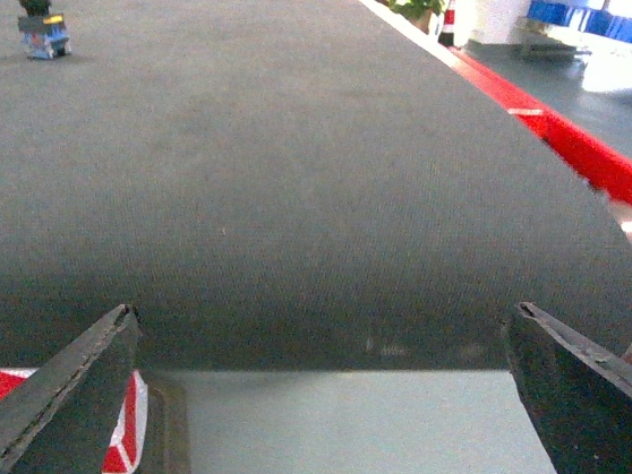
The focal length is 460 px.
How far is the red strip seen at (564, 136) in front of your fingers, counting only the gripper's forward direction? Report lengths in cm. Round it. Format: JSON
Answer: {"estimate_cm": 23}
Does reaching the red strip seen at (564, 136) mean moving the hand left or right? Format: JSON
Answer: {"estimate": "right"}
